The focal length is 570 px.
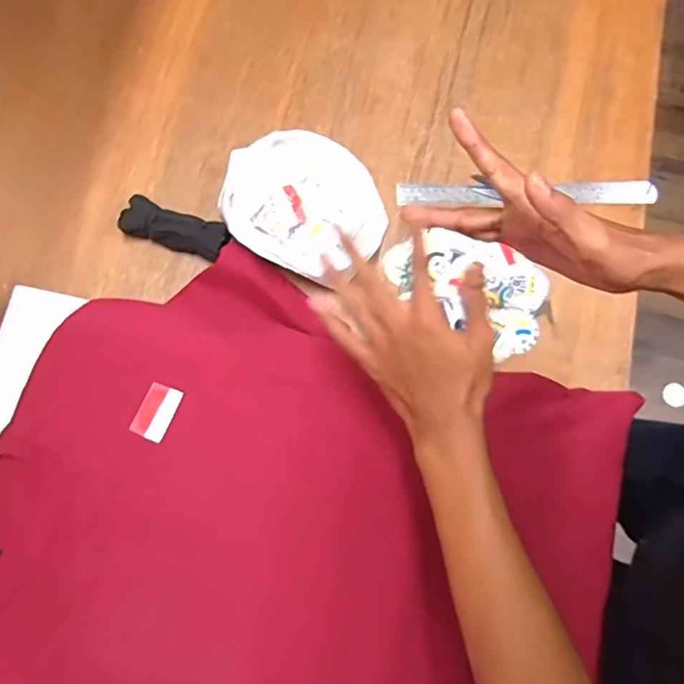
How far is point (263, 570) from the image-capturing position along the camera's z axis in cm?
59.0

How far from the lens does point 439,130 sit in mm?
719

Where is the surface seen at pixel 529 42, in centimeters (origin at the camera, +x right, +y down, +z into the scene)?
(25.3, -40.6, 75.4)

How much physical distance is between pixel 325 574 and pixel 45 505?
0.916 feet

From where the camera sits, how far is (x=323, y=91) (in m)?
0.732

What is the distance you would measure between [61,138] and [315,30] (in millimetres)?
357

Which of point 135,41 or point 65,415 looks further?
point 135,41

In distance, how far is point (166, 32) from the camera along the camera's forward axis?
0.728 metres

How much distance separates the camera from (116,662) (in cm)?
51.0

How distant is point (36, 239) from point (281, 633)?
534 mm

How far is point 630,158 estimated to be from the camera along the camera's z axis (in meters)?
0.733

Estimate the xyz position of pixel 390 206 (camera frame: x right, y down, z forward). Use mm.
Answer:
(61, -171, 708)

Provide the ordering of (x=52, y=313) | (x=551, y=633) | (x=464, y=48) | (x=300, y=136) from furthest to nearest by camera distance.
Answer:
1. (x=464, y=48)
2. (x=300, y=136)
3. (x=52, y=313)
4. (x=551, y=633)

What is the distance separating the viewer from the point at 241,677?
1.791 feet

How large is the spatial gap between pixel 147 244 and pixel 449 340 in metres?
0.429

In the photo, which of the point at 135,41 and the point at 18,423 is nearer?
the point at 18,423

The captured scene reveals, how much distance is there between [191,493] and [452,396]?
289mm

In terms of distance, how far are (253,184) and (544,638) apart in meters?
0.549

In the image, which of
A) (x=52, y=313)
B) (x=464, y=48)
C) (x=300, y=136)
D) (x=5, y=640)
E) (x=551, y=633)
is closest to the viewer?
(x=551, y=633)

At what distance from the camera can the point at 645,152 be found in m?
0.738

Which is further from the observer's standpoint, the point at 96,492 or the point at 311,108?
the point at 311,108

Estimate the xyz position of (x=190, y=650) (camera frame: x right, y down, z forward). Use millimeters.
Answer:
(-140, 284, 540)

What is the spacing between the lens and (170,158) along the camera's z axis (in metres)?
0.707
